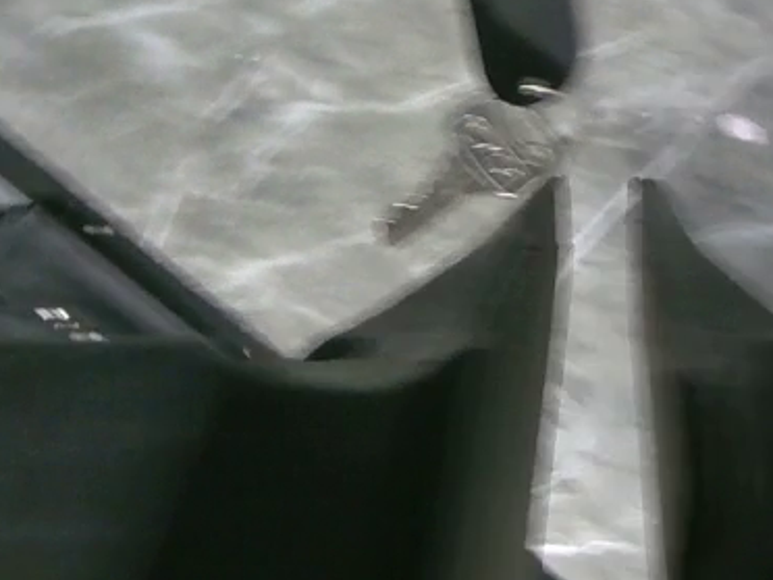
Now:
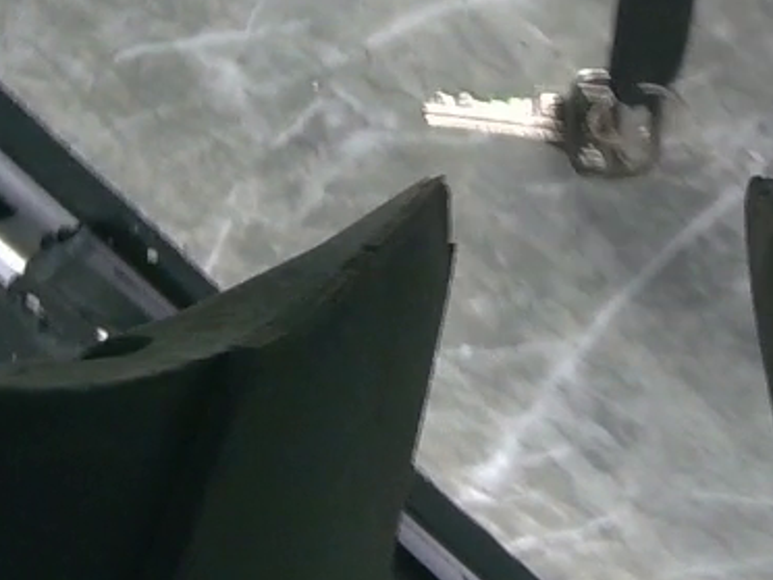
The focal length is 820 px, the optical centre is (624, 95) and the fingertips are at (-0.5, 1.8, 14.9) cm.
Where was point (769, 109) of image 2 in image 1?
[704, 67]
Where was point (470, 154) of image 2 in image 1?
[411, 123]
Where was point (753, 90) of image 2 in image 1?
[686, 50]
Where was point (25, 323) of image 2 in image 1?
out of view
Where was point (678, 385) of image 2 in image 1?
[628, 343]
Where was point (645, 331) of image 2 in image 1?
[593, 292]
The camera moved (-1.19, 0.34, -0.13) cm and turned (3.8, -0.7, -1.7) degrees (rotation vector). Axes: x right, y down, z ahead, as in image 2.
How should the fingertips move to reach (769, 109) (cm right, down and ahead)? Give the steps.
Match in image 1: (704, 67)
Lens distortion: small
Corrected for the turn = (704, 67) rotated by (-3.8, 0.7, 1.7) degrees = (714, 124)
Disparity in x = 714 − 769 = -55 px
Pixels from centre = 714 − 624 = 90 px
Depth = (focal length × move right − pixels from centre × move ahead) ÷ disparity = (820 × (-1.19) − 90 × (-0.13)) ÷ (-55) = (-975.8 − (-11.7)) ÷ (-55) = -964.1 ÷ (-55) = 17.5 cm
Right of the camera = (x − centre x) × depth ÷ focal length = (769 − 624) × 17.5 ÷ 820 = 3.1 cm
Down from the camera = (y − centre y) × depth ÷ focal length = (109 − 95) × 17.5 ÷ 820 = 0.3 cm
From the fingertips = (right, down, depth) − fingertips = (3.1, 0.3, 17.5) − (-0.5, 1.8, 14.9) = (3.6, -1.5, 2.6) cm
Between the fingers? no
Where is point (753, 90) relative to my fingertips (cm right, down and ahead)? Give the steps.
Match in image 1: (686, 50)
Lens distortion: small
Corrected for the turn = (686, 50) rotated by (-3.8, 0.7, 1.7) degrees = (696, 106)
Disparity in x = 696 − 753 = -57 px
Pixels from centre = 696 − 624 = 72 px
Depth = (focal length × move right − pixels from centre × move ahead) ÷ disparity = (820 × (-1.19) − 72 × (-0.13)) ÷ (-57) = (-975.8 − (-9.36)) ÷ (-57) = -966.44 ÷ (-57) = 17.0 cm
Right of the camera = (x − centre x) × depth ÷ focal length = (753 − 624) × 17.0 ÷ 820 = 2.7 cm
Down from the camera = (y − centre y) × depth ÷ focal length = (90 − 95) × 17.0 ÷ 820 = -0.1 cm
From the fingertips = (right, down, depth) − fingertips = (2.7, -0.1, 17.0) − (-0.5, 1.8, 14.9) = (3.2, -1.9, 2.1) cm
Between the fingers? no
